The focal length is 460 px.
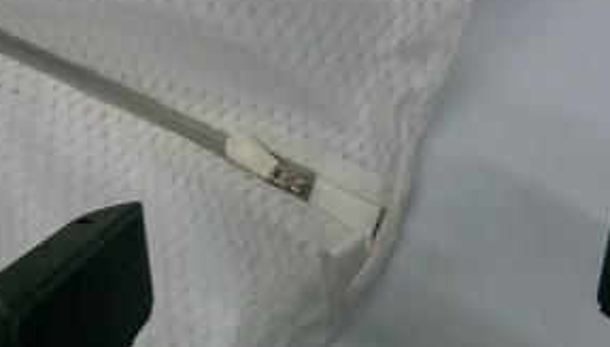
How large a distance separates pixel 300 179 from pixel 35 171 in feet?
0.33

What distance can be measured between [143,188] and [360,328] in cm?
9.2

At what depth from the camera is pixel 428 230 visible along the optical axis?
0.15m

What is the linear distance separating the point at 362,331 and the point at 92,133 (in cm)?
12.2

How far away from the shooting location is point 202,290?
0.16 meters

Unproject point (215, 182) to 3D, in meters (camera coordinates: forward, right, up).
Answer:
(0.167, -0.032, -0.003)

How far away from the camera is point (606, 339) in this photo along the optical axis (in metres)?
0.14

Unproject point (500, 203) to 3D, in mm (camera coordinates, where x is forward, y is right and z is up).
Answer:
(157, 69, -10)

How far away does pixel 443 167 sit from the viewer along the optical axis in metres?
0.16

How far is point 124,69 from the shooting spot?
189mm

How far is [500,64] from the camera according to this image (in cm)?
17.1

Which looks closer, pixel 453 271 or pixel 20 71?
pixel 453 271

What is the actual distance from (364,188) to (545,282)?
67 mm

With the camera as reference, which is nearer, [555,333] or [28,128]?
[555,333]

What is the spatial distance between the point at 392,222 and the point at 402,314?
30 mm

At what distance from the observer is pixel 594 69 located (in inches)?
6.56

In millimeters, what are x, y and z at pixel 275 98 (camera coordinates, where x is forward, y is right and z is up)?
(175, -11, 28)

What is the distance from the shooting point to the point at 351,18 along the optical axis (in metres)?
0.17

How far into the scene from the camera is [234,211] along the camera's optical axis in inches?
6.44

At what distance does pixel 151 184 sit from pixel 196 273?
37mm
